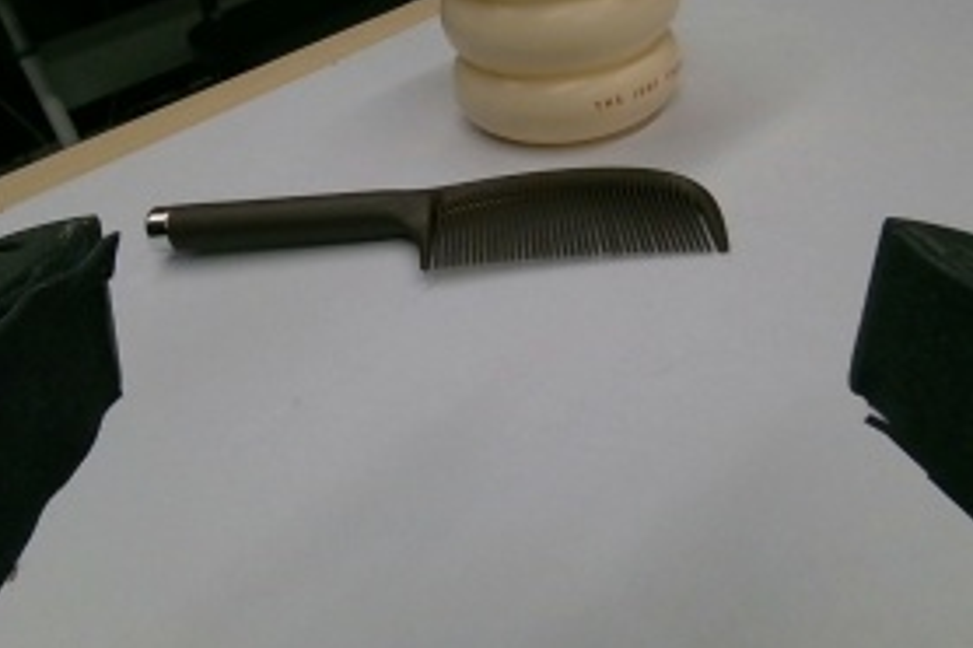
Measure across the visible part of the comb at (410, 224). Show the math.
Actual span: about 20.7 cm
Opposite edges: (170, 239), (715, 205)
Apparent span = sqrt((715 - 170)^2 + (239 - 205)^2) = 546 px
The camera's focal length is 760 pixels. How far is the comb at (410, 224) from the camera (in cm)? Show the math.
Depth = focal length * actual span / apparent span = 760 * 20.7 / 546 = 28.8 cm
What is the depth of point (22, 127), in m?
1.727
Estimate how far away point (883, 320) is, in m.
0.084
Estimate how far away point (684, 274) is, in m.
0.248
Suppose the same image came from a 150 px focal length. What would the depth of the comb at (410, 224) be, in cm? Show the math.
Depth = focal length * actual span / apparent span = 150 * 20.7 / 546 = 5.7 cm
